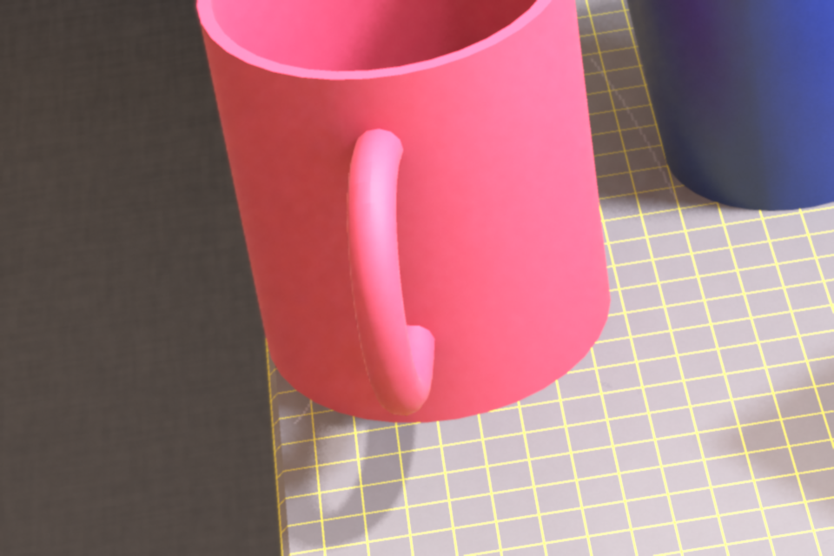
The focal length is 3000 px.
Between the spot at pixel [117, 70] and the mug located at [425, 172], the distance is 140.2 cm.
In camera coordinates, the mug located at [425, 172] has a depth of 63.0 cm.
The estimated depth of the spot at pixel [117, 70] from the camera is 201.2 cm.
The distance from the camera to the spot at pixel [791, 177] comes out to 70.8 cm.
